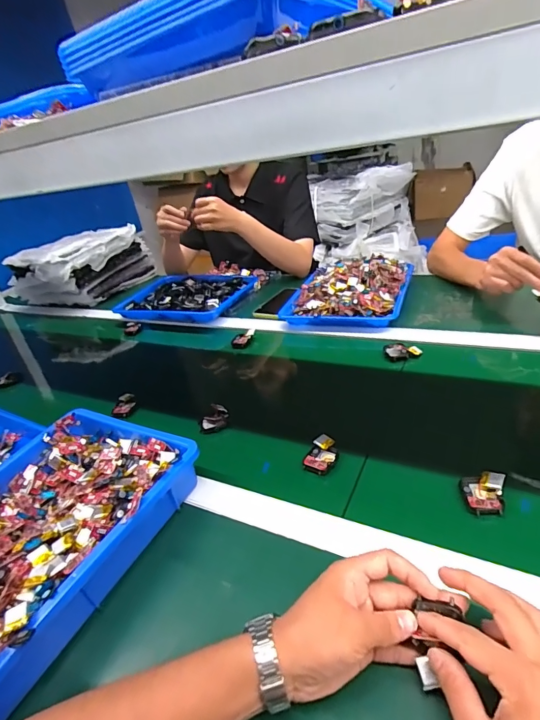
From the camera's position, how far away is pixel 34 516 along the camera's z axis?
45.3 centimetres

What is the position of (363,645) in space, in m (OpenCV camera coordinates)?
(0.066, 0.201, 0.286)

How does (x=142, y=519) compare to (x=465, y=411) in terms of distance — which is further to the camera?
(x=465, y=411)

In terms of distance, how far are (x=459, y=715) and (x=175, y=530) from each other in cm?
31.4

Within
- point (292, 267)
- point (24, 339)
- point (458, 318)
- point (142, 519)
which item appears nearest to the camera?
point (142, 519)

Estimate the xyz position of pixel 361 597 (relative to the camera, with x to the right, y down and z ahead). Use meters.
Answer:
(0.072, 0.187, 0.319)

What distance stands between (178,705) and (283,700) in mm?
73

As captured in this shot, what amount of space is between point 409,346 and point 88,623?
58.0 centimetres

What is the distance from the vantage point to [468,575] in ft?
1.003

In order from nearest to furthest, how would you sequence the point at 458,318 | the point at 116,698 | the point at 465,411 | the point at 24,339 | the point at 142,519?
the point at 116,698
the point at 142,519
the point at 465,411
the point at 458,318
the point at 24,339

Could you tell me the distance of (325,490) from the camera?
1.606 ft

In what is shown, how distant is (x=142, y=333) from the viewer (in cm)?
95.9

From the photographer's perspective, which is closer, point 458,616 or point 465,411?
point 458,616

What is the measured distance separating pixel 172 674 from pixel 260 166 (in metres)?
1.120

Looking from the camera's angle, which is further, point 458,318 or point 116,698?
point 458,318

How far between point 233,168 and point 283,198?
188 millimetres

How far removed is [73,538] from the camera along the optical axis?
1.349 ft

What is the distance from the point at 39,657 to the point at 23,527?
0.419 ft

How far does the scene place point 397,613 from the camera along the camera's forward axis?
0.312 meters

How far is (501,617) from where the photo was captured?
0.907ft

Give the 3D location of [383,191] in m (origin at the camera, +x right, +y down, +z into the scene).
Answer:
(0.420, -0.622, 1.499)

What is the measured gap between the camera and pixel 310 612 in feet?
0.983

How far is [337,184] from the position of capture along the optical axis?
1.503 m
